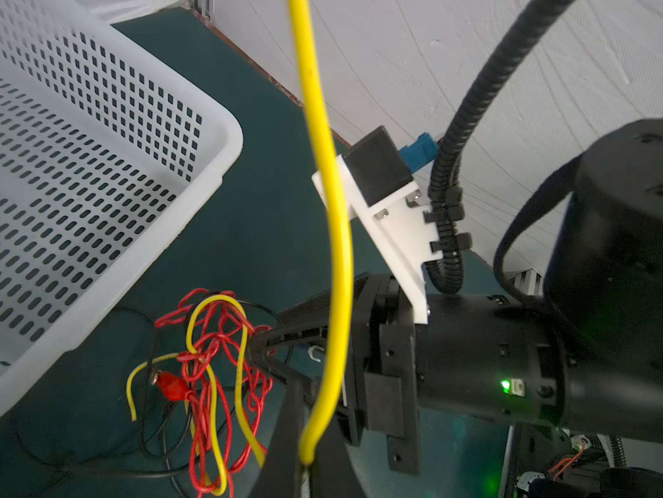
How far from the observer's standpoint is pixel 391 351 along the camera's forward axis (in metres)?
0.119

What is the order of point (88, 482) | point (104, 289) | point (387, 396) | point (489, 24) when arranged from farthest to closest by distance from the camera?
1. point (489, 24)
2. point (88, 482)
3. point (104, 289)
4. point (387, 396)

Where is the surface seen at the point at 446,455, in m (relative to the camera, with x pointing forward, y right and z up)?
(0.312, 0.117, -0.200)

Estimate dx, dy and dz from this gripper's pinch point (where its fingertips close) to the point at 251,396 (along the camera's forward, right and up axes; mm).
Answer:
(149, -60, -74)

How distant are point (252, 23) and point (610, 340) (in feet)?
1.915

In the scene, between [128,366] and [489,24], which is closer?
[128,366]

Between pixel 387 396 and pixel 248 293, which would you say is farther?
pixel 248 293

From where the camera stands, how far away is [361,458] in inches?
10.85

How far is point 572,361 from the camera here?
0.125 m

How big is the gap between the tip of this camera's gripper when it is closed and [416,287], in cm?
7.5

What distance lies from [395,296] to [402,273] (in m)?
0.021

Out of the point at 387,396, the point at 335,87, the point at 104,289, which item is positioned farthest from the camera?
the point at 335,87

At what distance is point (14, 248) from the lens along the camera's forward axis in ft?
0.695

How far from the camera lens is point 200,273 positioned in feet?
0.909

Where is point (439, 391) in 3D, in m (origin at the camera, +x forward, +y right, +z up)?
(0.137, 0.049, -0.061)

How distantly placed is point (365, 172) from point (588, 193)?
77mm

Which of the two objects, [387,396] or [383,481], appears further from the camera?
[383,481]

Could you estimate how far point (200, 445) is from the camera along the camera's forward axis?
0.678 ft

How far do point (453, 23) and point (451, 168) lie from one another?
0.329 m

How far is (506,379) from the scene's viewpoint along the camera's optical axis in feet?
0.425

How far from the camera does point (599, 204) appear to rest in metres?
0.091

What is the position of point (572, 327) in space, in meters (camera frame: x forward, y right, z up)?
(0.117, 0.090, -0.027)

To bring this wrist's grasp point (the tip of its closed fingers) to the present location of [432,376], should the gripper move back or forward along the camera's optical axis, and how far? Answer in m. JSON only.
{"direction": "forward", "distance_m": 0.041}

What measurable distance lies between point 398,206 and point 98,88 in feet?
1.044

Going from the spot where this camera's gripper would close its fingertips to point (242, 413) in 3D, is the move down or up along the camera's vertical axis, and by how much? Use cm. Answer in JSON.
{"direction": "down", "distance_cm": 6.1}

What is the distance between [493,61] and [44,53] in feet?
1.289

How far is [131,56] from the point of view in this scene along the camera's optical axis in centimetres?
22.4
